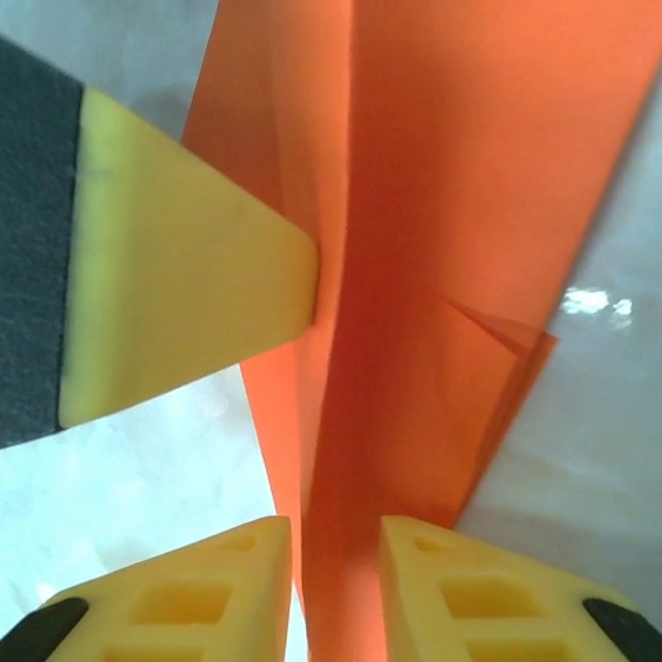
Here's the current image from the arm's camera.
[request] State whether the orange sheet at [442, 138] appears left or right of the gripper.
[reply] Right
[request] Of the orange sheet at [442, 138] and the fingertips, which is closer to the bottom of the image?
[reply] The fingertips
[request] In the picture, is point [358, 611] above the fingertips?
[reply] No
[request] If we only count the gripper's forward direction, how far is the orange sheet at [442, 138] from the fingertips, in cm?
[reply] 2.6 centimeters
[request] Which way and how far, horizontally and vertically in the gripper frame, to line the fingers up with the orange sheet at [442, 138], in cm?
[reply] Right: 1.7 centimeters, up: 6.3 centimeters
